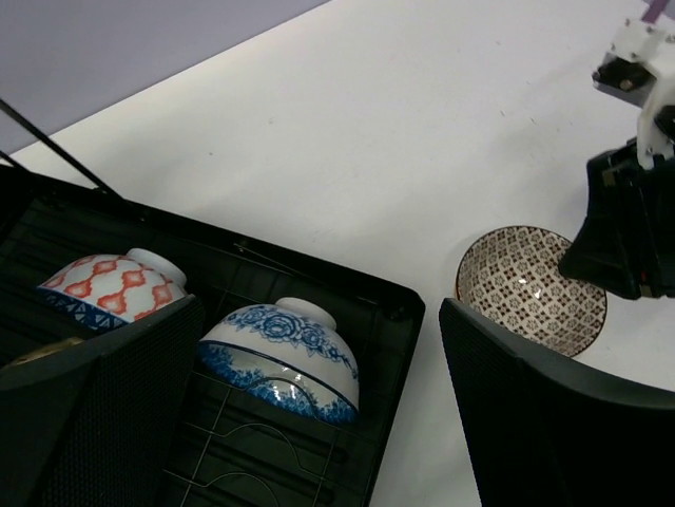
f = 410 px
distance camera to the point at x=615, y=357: 14.7 in
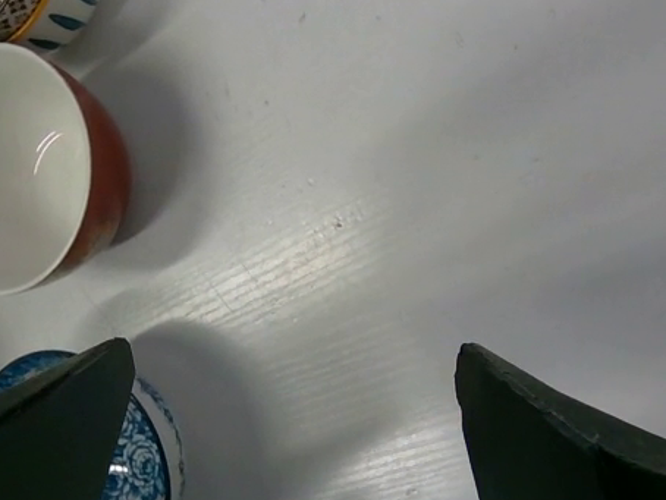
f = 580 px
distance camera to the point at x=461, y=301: 10.1 in
